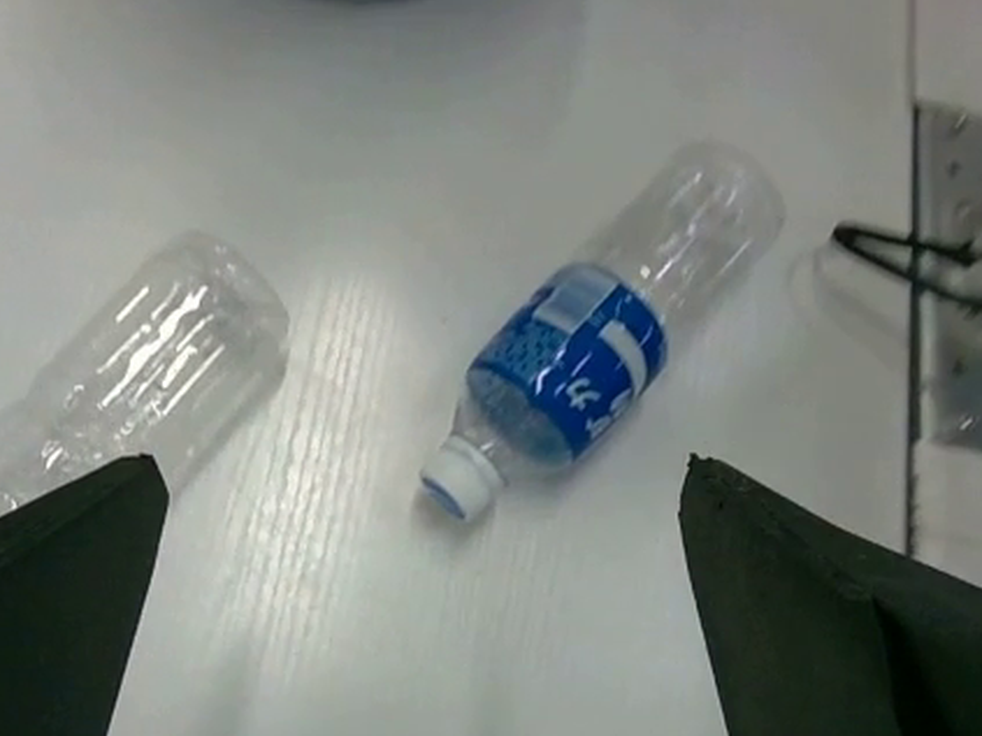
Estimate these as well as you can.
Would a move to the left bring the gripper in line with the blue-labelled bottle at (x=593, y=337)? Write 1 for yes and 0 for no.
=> 0
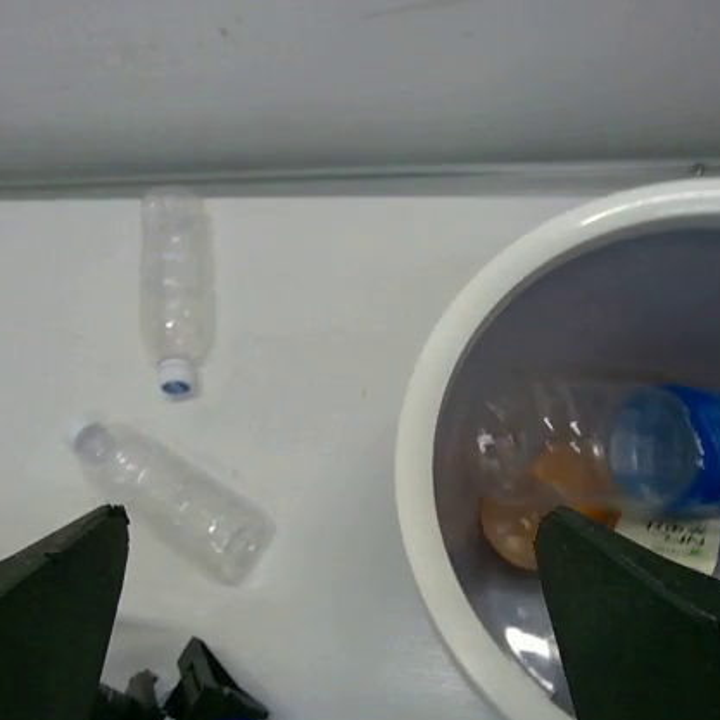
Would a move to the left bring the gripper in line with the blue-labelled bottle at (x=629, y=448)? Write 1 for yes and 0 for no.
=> 0
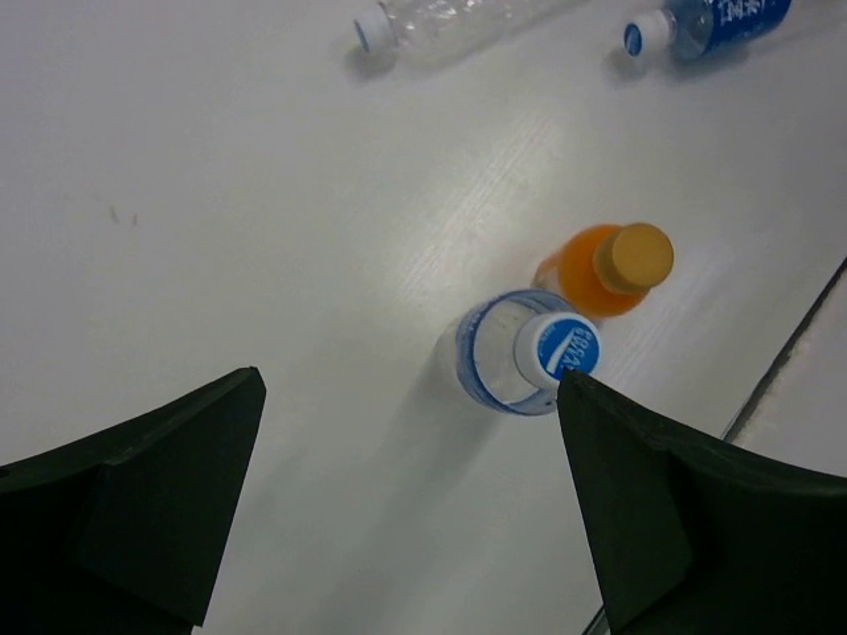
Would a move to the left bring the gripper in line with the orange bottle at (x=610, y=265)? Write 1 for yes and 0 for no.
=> 0
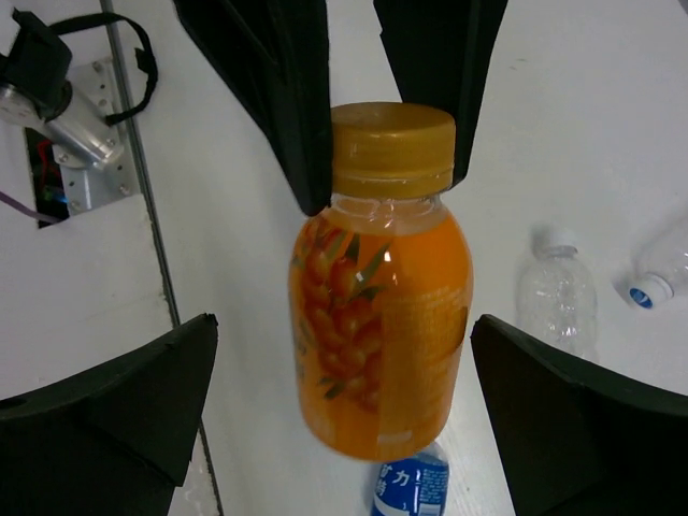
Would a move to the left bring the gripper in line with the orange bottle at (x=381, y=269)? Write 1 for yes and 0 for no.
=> 0
